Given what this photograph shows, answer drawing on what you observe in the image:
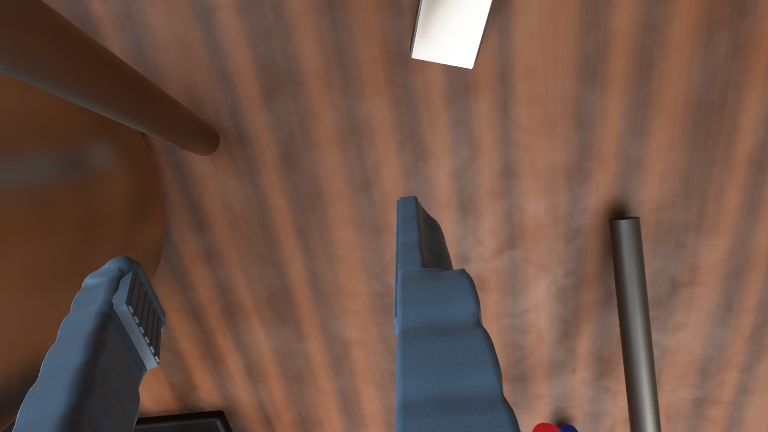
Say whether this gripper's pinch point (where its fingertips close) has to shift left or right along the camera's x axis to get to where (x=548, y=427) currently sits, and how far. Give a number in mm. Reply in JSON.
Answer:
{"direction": "right", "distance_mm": 139}

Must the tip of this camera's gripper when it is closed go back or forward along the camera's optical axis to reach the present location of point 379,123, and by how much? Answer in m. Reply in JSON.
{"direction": "forward", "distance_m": 0.114}

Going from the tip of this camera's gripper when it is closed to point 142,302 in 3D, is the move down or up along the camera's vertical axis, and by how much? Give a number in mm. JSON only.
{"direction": "down", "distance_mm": 29}

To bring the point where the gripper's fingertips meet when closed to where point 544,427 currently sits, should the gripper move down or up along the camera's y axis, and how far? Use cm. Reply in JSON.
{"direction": "down", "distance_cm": 18.2}

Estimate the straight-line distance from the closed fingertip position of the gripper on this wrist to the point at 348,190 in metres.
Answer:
0.14

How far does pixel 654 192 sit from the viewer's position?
31.8cm

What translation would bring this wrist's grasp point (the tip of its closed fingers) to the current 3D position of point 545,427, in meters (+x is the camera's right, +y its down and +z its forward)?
(0.136, 0.182, 0.159)

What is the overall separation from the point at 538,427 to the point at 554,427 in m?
0.01

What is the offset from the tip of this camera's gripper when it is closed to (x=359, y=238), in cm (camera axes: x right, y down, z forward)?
(-3.0, 1.2, 15.4)

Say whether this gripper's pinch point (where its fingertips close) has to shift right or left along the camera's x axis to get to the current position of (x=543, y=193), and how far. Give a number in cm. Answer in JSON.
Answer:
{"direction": "right", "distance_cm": 12.2}

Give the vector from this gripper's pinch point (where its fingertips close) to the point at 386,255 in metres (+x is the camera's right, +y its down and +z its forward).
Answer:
(-0.006, 0.028, 0.159)

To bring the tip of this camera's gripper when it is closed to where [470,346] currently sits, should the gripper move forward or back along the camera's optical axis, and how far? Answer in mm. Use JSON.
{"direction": "back", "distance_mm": 107}

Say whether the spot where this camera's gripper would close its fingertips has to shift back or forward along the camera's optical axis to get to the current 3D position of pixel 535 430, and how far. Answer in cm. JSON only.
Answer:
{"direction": "forward", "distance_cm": 15.8}

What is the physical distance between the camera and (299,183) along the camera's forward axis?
33.0 centimetres

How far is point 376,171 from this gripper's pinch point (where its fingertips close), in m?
0.14

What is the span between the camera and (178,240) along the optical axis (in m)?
0.36

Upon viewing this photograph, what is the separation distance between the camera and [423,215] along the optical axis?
0.561 feet

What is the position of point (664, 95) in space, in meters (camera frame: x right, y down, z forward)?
(0.206, -0.089, 0.289)
